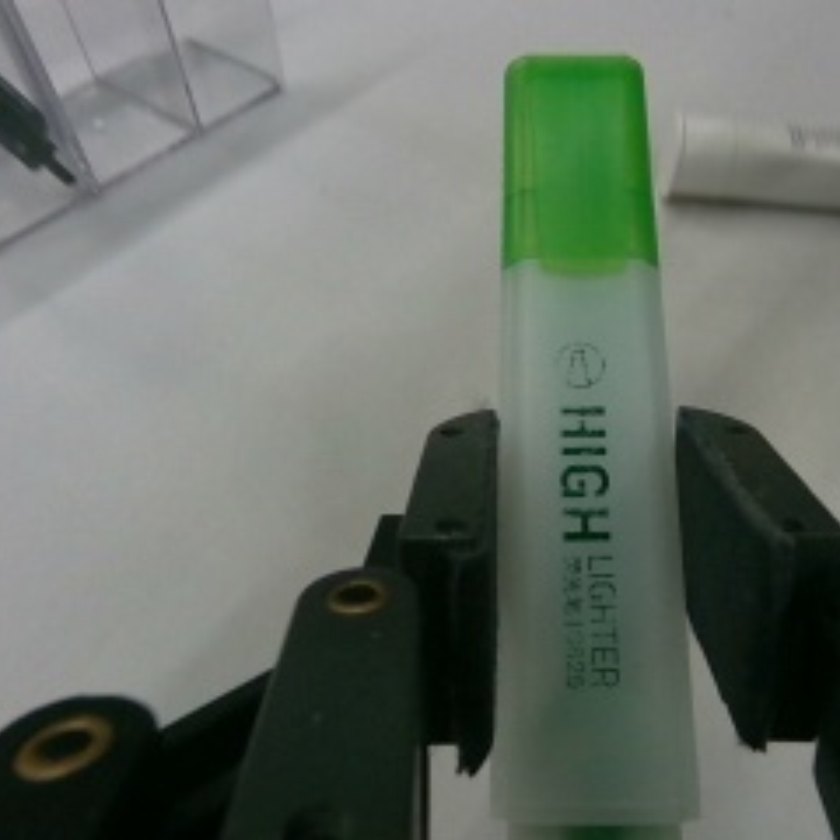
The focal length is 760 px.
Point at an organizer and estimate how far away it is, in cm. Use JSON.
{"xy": [47, 120], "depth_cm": 21.3}
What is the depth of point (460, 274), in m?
0.220
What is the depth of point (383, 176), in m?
0.249
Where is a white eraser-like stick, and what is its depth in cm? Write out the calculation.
Location: (806, 162)
Opposite edges: (810, 207), (816, 127)
Span in the image = √((816 - 810)² + (207 - 127)²) = 80 px
True span ≈ 2.4 cm
Distance = focal length · true span / span in the image = 760 · 2.4 / 80 = 22.8 cm
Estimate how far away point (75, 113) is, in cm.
21.8
